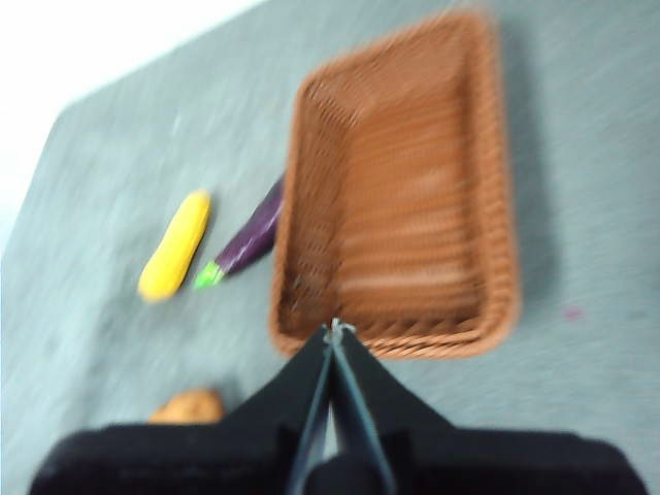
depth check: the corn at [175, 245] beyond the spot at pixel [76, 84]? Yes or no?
no
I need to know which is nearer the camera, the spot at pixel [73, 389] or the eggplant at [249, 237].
The eggplant at [249, 237] is nearer.
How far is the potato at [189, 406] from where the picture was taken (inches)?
Roughly 16.9 in from the viewpoint.
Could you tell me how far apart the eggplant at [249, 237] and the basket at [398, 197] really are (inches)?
They're about 6.4 in apart.
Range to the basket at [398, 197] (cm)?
Close to 42.3 cm.
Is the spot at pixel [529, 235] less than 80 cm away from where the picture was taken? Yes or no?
yes
